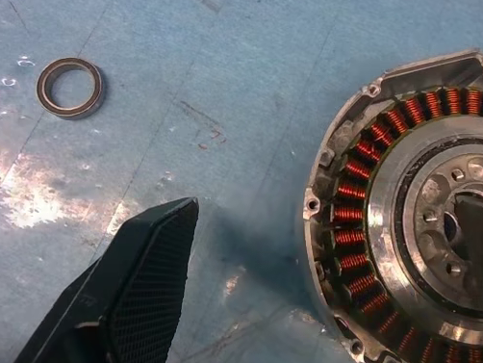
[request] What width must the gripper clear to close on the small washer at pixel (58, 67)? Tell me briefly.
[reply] I'd put it at 0.8 inches.
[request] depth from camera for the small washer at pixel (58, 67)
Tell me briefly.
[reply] The small washer at pixel (58, 67) sits about 5.0 inches away.
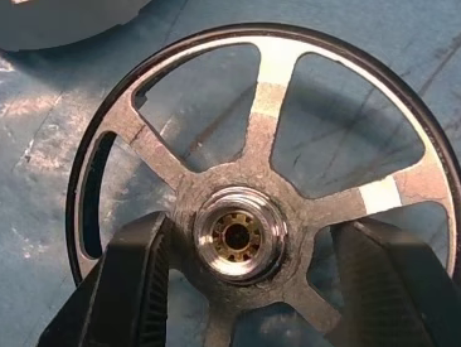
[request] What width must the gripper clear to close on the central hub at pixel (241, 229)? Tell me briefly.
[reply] I'd put it at 0.7 inches.
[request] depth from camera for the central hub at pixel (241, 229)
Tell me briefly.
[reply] The central hub at pixel (241, 229) sits about 3.7 inches away.
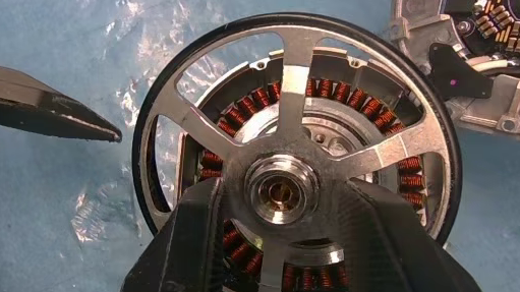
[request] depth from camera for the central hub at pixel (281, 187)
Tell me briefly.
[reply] The central hub at pixel (281, 187) sits about 3.8 inches away.
